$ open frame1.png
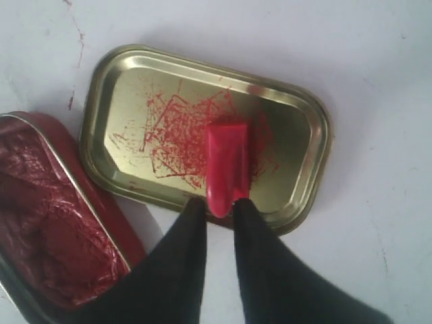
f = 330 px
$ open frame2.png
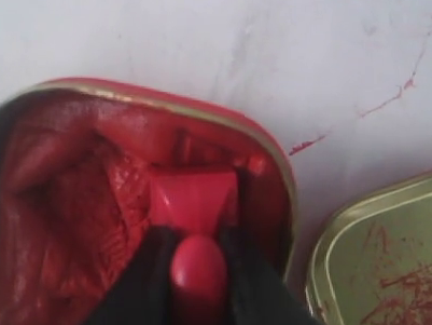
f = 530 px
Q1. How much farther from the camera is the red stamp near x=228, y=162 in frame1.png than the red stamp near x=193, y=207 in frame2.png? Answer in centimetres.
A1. 4.5

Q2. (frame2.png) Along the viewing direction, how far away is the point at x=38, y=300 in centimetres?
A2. 14.5

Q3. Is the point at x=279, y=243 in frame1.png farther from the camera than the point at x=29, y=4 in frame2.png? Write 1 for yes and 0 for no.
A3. 0

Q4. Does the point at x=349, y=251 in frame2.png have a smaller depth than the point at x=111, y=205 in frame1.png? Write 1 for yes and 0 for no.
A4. 1

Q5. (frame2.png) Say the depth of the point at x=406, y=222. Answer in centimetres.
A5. 17.5

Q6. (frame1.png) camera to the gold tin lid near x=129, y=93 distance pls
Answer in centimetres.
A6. 19.4

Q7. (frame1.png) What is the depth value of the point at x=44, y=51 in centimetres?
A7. 20.0

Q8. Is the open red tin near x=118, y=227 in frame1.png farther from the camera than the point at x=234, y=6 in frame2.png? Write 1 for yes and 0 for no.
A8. 1

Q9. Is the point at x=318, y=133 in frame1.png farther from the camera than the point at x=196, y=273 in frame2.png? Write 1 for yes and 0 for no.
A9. 1

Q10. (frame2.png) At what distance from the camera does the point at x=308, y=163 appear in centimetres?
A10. 17.2

